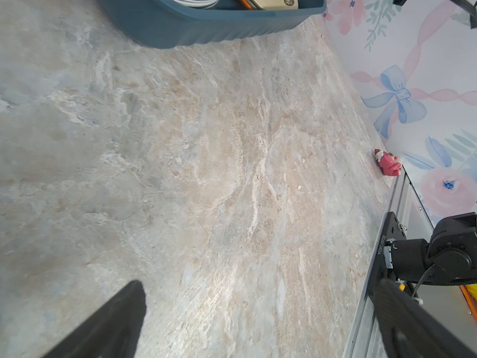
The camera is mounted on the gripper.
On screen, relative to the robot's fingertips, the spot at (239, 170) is higher.
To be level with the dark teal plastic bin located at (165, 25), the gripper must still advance 15 cm.
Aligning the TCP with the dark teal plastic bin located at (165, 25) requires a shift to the left.
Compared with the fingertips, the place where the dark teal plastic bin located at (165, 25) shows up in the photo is higher.
